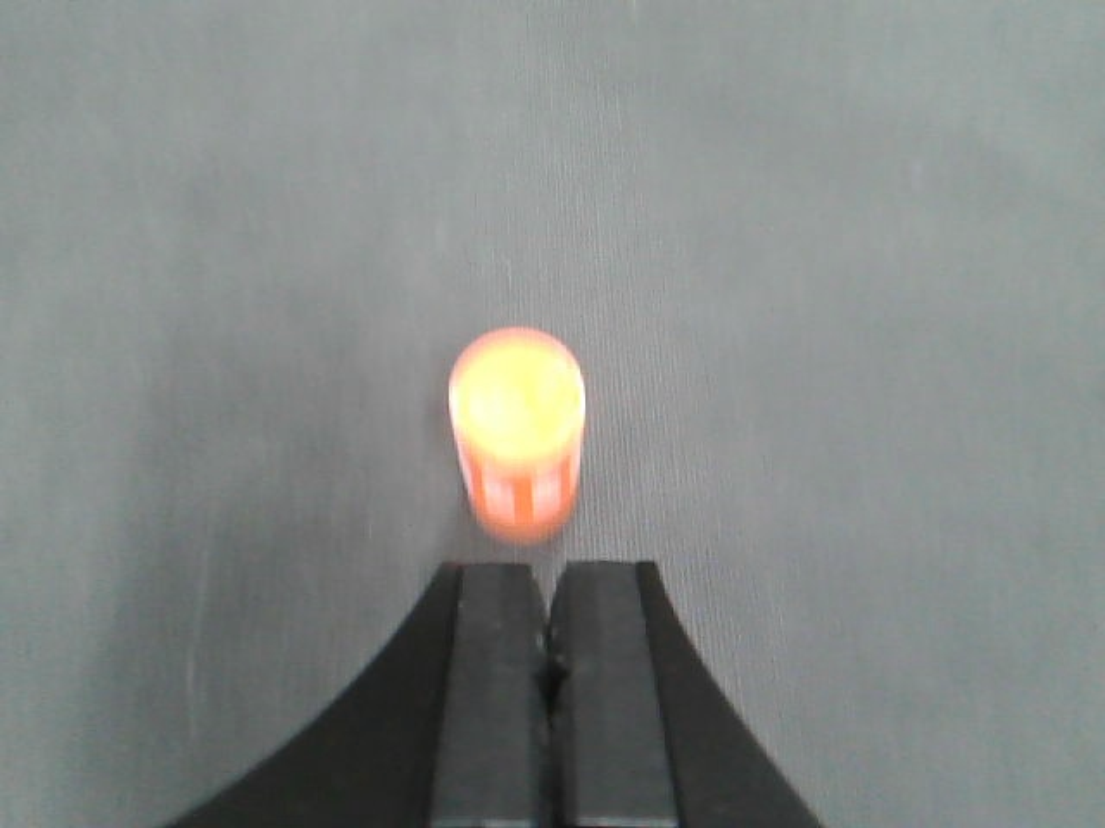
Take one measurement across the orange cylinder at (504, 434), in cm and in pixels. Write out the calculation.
Actual size ≈ 4.1 cm
Endpoints: (454, 434), (582, 434)
Size in pixels = 582 − 454 = 128 px
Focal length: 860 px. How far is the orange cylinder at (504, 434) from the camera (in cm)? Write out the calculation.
Depth = focal length × actual size / size in pixels = 860 × 4.1 / 128 = 27.5 cm
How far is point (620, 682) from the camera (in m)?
0.090
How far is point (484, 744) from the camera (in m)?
0.082
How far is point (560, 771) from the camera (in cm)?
8.0
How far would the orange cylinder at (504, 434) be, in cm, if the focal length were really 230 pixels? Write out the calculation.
Depth = focal length × actual size / size in pixels = 230 × 4.1 / 128 = 7.4 cm
